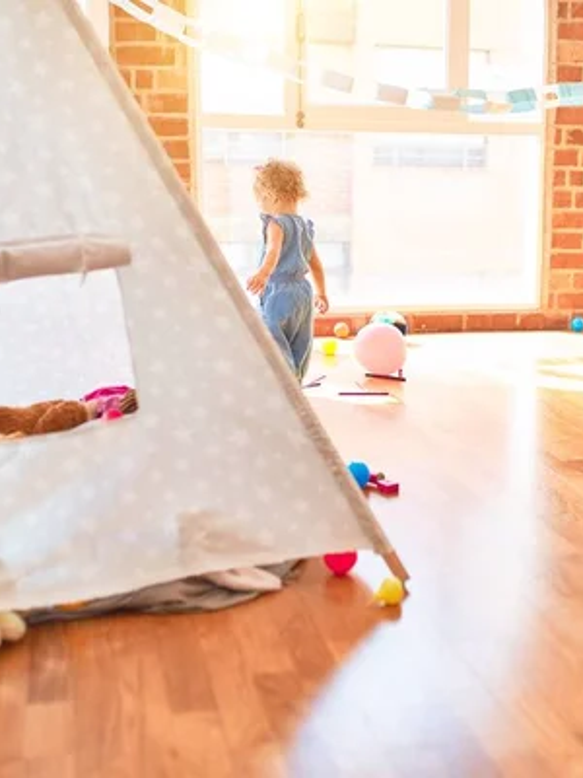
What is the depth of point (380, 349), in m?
3.972
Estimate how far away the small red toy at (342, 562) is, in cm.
203.3
